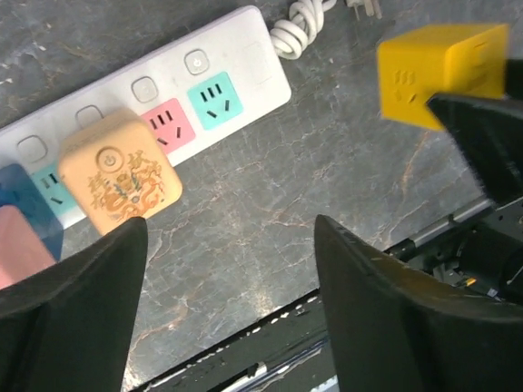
Seen from the wrist camera, if the arm fetches the yellow cube plug at (438,70) and brings it back to the gripper's starting point, is the trip back a move to the left?
Answer: yes
If a printed copy of the photo were rotated by 180 degrees twice, where would the yellow cube plug at (438,70) be, left or right?
Answer: right
After an up-down flip of the picture, where would the orange plug at (120,170) sit relative to the white power strip: left or right?
Answer: left
Splitting the photo into two halves along a vertical line through the gripper, is the orange plug at (120,170) found in the right or left part?
Answer: left
If paint floods the photo upward from the bottom, does the orange plug at (120,170) stay clear of it longer than the white power strip?
Answer: no
